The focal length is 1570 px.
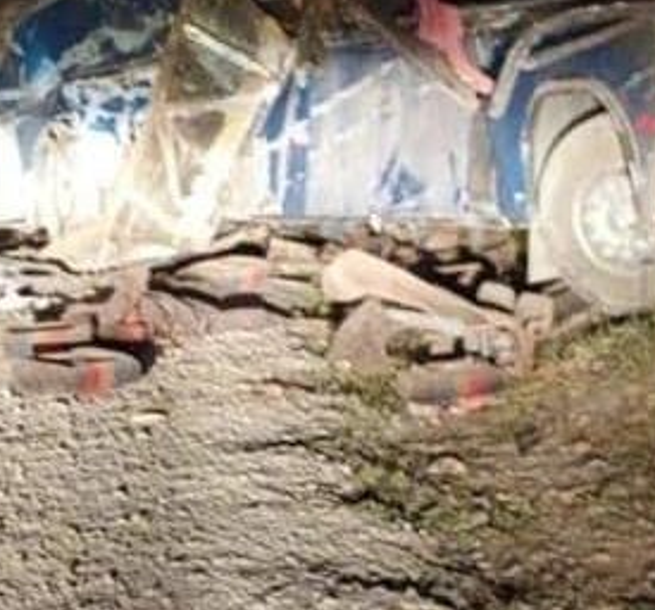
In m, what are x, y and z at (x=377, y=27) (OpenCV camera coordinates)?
(0.24, -1.34, 7.54)

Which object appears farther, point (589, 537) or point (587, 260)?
point (587, 260)

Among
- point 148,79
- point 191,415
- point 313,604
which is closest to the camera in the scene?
point 313,604

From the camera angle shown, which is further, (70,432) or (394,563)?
(70,432)

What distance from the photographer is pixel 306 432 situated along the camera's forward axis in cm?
670

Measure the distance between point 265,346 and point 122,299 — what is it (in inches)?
35.1

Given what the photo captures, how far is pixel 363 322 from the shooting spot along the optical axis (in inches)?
295

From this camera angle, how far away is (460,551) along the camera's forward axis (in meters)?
5.50

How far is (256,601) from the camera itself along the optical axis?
17.2 ft

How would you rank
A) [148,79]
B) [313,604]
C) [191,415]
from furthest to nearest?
[148,79], [191,415], [313,604]

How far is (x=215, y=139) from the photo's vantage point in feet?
26.8

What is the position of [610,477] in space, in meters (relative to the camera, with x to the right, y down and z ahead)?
(1.06, 0.64, 5.91)

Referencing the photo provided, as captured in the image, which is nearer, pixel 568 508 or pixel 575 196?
pixel 568 508

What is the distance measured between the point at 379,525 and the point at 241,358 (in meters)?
2.14

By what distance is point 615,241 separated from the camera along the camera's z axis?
7192 mm

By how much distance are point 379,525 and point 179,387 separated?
1.98 meters

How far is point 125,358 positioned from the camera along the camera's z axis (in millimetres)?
7577

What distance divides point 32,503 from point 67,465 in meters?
0.36

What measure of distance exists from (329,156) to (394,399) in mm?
1604

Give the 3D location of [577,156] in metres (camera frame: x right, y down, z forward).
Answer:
(1.15, -0.68, 7.18)

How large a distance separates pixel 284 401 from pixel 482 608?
216cm

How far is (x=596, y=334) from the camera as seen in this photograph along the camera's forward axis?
7.06 meters

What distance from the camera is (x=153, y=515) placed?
19.9 feet
